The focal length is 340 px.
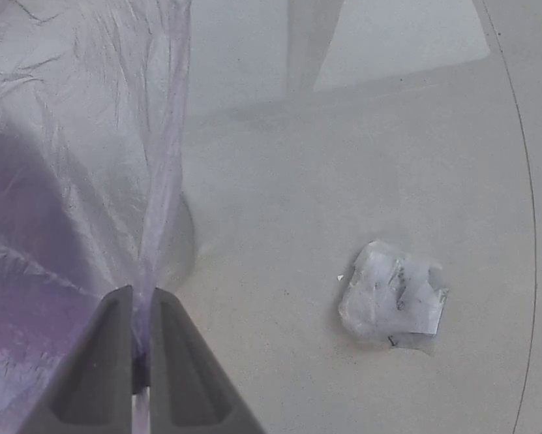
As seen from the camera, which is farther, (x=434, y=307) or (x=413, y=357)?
(x=413, y=357)

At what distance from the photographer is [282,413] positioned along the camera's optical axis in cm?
41.0

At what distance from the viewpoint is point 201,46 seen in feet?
1.163

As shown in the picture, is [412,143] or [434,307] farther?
[412,143]

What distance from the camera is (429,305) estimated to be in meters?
0.295

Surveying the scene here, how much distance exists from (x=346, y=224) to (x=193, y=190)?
0.168m

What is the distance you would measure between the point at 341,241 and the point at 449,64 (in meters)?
0.222

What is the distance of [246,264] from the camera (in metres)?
0.387

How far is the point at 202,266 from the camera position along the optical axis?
38.8 centimetres

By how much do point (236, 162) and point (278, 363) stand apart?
231 millimetres

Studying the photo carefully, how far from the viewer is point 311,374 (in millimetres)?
402

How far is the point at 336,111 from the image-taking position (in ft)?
1.190

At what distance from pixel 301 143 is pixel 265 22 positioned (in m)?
0.142

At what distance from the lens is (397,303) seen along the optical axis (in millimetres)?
326

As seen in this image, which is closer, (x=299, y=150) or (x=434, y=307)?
(x=434, y=307)

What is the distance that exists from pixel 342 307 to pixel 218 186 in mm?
182

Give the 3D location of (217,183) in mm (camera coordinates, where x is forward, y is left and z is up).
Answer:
(376, 58, 36)

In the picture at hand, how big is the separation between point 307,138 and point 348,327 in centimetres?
19.9

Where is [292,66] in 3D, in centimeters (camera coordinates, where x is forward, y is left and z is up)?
(35.7, -3.0, 15.9)

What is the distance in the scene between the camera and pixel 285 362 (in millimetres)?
401

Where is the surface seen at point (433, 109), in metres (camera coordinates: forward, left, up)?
(0.360, -0.180, 0.102)
